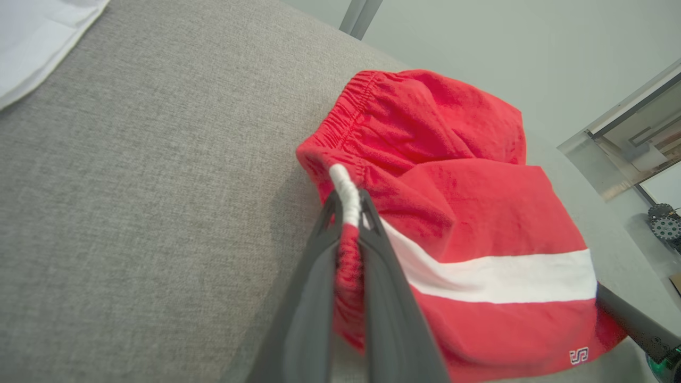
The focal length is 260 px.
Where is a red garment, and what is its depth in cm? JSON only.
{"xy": [422, 134], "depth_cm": 17.0}
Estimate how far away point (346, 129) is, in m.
0.162
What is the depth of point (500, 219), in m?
0.168
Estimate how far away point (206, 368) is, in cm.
9.4
